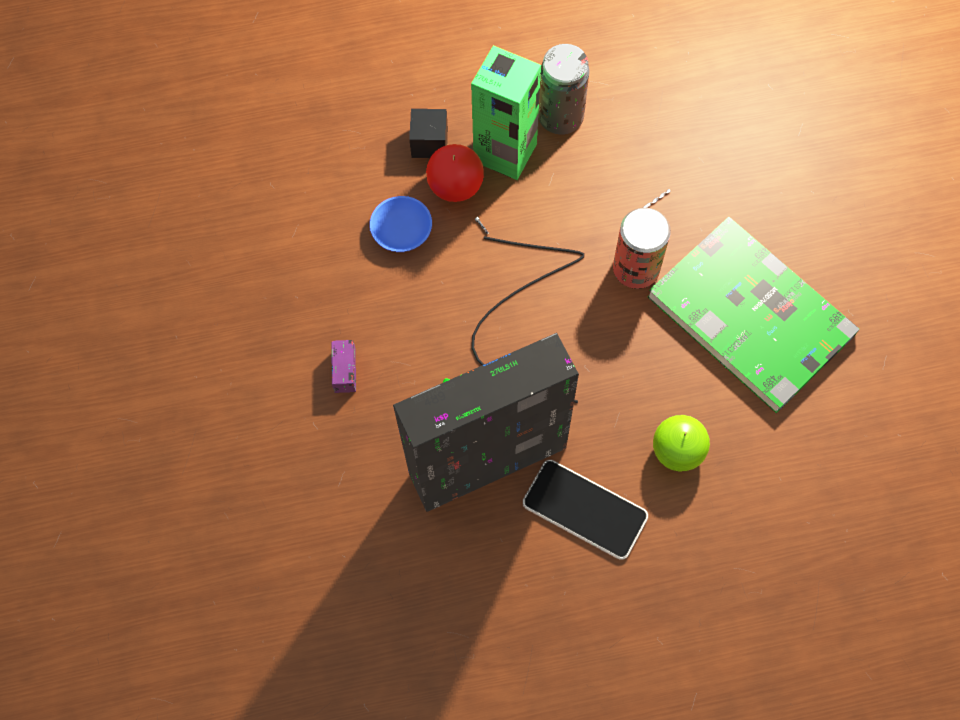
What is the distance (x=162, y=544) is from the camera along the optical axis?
64.29 inches

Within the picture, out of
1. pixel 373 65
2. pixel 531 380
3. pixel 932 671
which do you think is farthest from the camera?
pixel 373 65

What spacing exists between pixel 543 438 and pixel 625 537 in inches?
6.80

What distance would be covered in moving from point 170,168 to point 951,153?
44.54 inches

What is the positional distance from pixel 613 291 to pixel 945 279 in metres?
0.461

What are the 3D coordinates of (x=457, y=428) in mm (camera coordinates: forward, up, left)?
(1390, -75, 25)

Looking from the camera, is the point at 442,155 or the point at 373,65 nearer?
the point at 442,155

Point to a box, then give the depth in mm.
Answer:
[488, 421], 1418 mm

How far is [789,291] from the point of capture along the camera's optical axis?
5.660ft

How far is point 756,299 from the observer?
172.1 centimetres

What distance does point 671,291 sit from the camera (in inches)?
68.01

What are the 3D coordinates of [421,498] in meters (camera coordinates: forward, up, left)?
(1.621, -0.178, 0.075)

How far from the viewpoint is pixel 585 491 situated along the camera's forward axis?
5.389 feet

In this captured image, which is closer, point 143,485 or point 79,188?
point 143,485

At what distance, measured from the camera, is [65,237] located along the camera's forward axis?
5.892 feet

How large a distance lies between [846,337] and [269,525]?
31.76 inches

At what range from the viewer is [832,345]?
1.696 metres

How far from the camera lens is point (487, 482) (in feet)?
5.402
